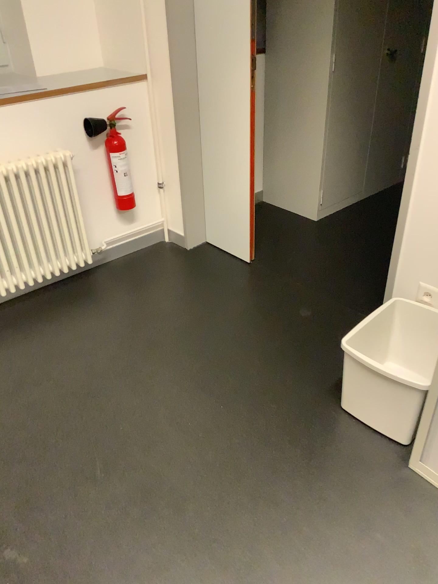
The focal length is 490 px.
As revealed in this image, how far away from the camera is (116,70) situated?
9.11ft

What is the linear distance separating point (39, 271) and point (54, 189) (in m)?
0.42

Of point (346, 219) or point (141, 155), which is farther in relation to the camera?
point (346, 219)

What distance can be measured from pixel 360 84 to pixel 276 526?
2.62 m

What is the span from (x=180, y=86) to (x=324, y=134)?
0.94 m

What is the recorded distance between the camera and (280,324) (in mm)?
2283

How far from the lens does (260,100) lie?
10.5ft

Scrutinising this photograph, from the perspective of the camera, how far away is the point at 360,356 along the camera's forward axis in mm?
1692

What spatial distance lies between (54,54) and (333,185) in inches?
72.7

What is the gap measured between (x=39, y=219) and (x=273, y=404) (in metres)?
1.39

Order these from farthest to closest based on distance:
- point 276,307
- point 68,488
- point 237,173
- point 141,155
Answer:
point 141,155
point 237,173
point 276,307
point 68,488

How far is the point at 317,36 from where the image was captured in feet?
8.91

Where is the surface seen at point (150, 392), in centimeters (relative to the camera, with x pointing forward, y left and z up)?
(194, 27, -43)

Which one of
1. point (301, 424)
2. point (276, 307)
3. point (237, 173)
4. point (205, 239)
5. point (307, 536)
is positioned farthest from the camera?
point (205, 239)

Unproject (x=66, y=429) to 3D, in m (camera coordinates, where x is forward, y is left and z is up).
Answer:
(1.79, 0.56, -0.53)

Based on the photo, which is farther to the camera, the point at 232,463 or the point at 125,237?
the point at 125,237

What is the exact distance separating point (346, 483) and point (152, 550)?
635 mm

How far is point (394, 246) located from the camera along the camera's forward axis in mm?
1813

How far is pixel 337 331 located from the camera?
7.32 ft

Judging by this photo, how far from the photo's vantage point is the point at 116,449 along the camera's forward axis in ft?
5.60

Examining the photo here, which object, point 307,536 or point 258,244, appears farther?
point 258,244

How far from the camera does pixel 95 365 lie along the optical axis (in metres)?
2.09

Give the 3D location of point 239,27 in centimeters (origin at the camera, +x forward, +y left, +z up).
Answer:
(220, -10, 117)
